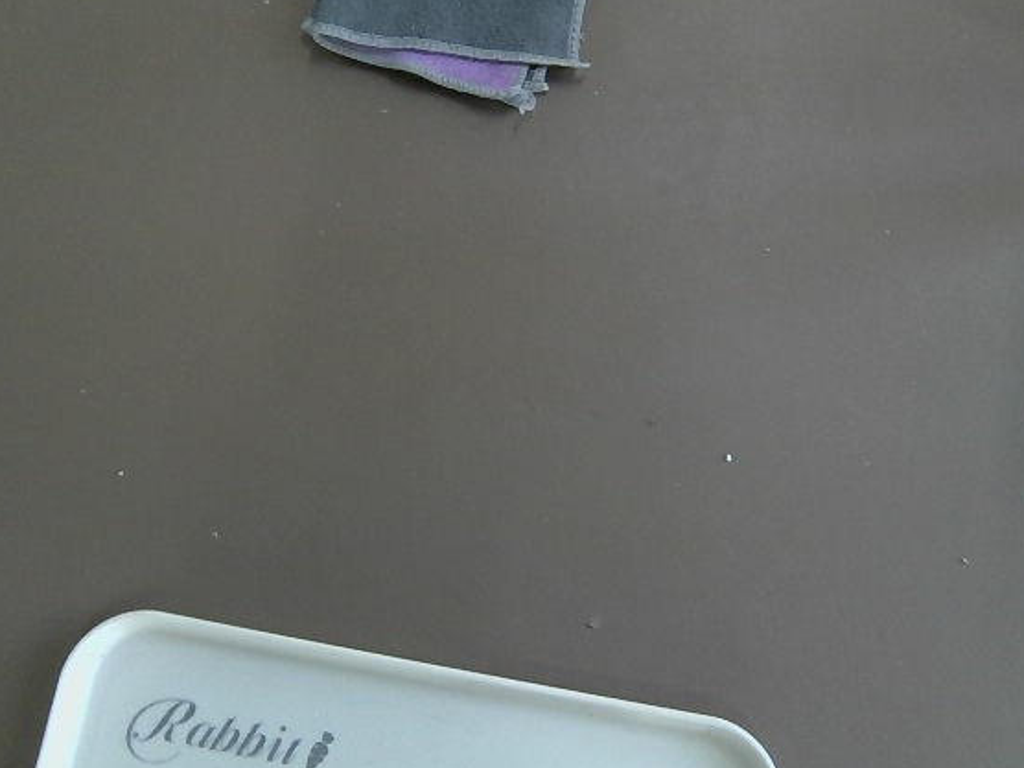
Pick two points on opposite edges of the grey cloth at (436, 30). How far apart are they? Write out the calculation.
True size ≈ 13.3 cm
Edges: (306, 30), (579, 30)
Size in the image = 579 − 306 = 273 px
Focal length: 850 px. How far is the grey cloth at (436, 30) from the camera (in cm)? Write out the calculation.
Distance = focal length × true size ÷ size in the image = 850 × 13.3 ÷ 273 = 41.4 cm
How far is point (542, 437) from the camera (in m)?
0.389
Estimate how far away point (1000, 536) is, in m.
0.383
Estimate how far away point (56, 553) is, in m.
0.378
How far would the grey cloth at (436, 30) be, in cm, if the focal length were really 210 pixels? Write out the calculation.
Distance = focal length × true size ÷ size in the image = 210 × 13.3 ÷ 273 = 10.2 cm
